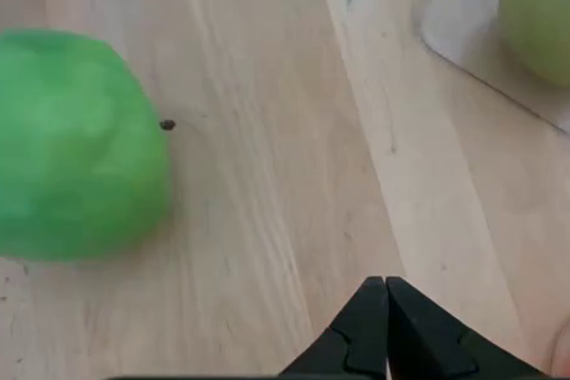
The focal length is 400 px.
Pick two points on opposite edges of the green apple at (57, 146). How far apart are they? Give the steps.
True size ≈ 7.9 cm
Opposite edges: (57, 32), (57, 259)
Size in pixels = 259 - 32 = 227 px
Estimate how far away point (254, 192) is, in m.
0.193
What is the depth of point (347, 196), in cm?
19.6
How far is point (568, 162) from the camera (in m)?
0.211
